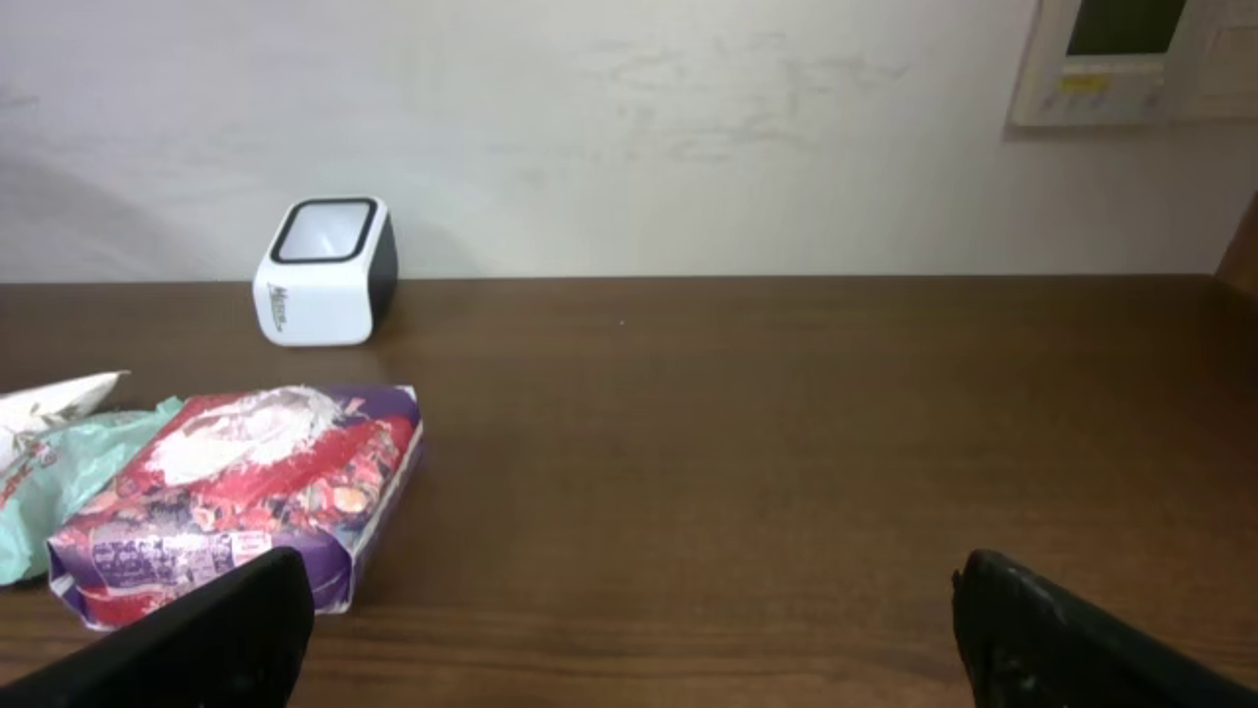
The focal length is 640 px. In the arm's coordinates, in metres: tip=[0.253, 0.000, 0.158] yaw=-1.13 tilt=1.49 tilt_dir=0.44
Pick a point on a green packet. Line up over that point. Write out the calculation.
Green packet: at (59, 472)
Where the gripper would land: below the picture
Gap right in the picture ≈ -0.295 m
Gap up in the picture ≈ 0.184 m
Picture right, in the arm's axes = (cos(yaw), sin(yaw)) = (cos(-1.13), sin(-1.13)) = (0.427, -0.904)
Picture up, in the arm's axes = (-sin(yaw), cos(yaw)) = (0.904, 0.427)
Move = gap right × picture right + gap up × picture up = -0.295 × (0.427, -0.904) + 0.184 × (0.904, 0.427) = (0.040, 0.345) m
Goal = tip + move = (0.253, 0.000) + (0.040, 0.345) = (0.293, 0.345) m
Length of the move = √(0.040² + 0.345²) = 0.347 m
Already lined up (within 0.02 m)? 0.347 ≥ 0.02, so no
